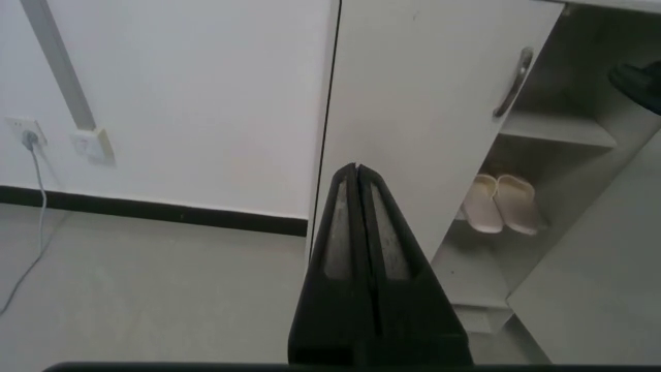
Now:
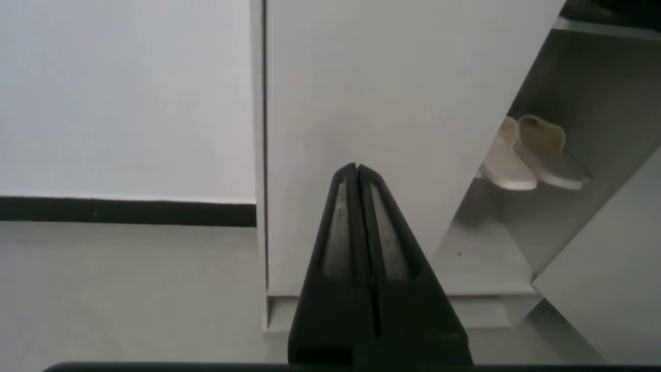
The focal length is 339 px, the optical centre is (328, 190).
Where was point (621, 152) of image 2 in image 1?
[566, 212]
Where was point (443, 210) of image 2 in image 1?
[433, 244]
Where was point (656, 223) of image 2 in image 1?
[580, 265]
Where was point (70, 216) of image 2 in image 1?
[165, 218]
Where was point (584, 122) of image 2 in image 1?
[548, 185]
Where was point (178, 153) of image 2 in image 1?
[249, 180]
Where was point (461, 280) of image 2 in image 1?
[452, 293]
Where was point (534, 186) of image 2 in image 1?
[500, 230]
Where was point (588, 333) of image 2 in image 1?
[539, 338]
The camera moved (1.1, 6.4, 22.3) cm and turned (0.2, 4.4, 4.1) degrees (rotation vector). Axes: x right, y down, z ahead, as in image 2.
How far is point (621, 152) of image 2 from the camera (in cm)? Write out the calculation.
In image 1: (566, 212)
Lens distortion: small
Corrected for the turn = (566, 212) rotated by (-0.2, -4.4, -4.1) degrees = (530, 197)
Disparity in x = 530 - 621 = -91 px
Pixels from centre = 530 - 328 = 202 px
Depth = (focal length * move right - pixels from centre * move ahead) / disparity = (339 * 1.1 - 202 * 22.3) / (-91) = (372.9 - 4504.6) / (-91) = -4131.7 / (-91) = 45.4 cm
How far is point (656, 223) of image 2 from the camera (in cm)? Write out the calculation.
In image 1: (580, 265)
Lens distortion: small
Corrected for the turn = (580, 265) rotated by (-0.2, -4.4, -4.1) degrees = (546, 246)
Disparity in x = 546 - 656 = -110 px
Pixels from centre = 546 - 328 = 218 px
Depth = (focal length * move right - pixels from centre * move ahead) / disparity = (339 * 1.1 - 218 * 22.3) / (-110) = (372.9 - 4861.4) / (-110) = -4488.5 / (-110) = 40.8 cm
